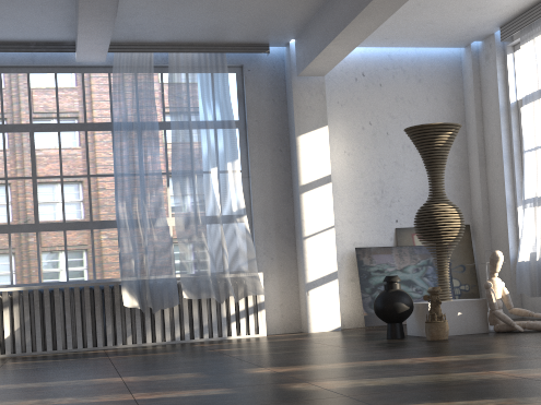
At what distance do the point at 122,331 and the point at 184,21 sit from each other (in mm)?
3994

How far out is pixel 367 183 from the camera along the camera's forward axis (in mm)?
13787

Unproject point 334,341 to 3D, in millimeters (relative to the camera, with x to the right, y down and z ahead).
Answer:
(718, 1546, 10701)

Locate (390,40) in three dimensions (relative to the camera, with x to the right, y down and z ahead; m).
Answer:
(1.68, -2.25, 13.53)

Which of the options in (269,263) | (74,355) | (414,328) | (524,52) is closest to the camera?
(414,328)

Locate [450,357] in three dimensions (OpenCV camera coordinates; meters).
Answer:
(1.40, 1.21, 7.41)

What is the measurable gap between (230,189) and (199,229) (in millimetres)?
719

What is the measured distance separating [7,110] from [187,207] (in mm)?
2609

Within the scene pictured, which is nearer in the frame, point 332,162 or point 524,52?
point 524,52

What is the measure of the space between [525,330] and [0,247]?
264 inches

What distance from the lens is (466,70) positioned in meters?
14.1

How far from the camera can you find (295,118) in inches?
523

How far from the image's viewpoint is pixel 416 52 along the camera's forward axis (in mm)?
14127

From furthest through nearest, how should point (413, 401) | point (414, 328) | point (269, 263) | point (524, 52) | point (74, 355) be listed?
point (269, 263), point (524, 52), point (74, 355), point (414, 328), point (413, 401)

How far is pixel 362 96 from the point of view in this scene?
1389cm

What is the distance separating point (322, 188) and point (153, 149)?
2.33 metres

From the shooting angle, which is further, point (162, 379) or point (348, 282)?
point (348, 282)

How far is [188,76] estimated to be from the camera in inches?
522

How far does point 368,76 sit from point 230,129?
2240 millimetres

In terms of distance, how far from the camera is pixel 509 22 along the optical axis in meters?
12.8

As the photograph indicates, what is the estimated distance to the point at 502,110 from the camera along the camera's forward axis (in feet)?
43.5

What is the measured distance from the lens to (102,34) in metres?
11.0
